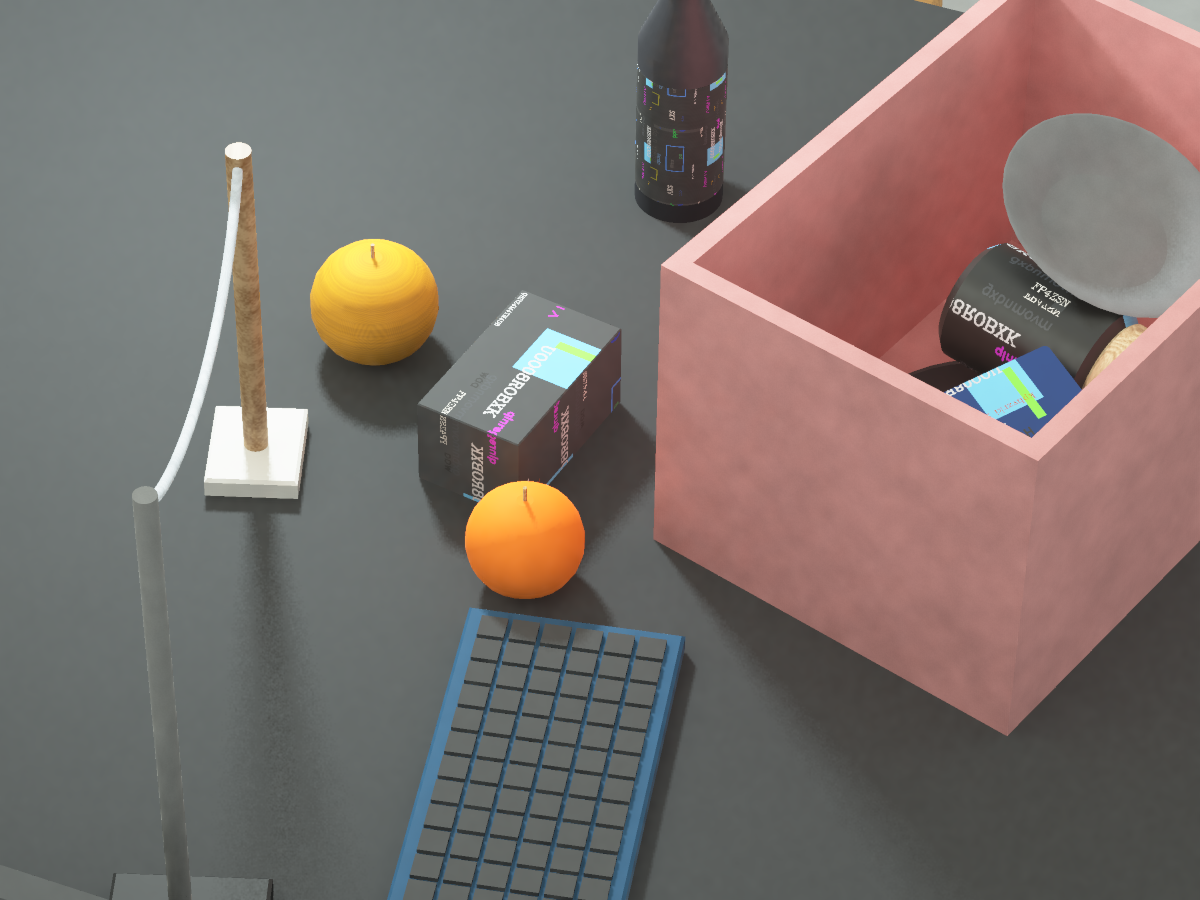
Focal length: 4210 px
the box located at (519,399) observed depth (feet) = 8
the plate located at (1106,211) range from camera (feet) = 8
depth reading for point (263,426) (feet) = 8
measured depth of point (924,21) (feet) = 10
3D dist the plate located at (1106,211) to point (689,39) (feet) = 1
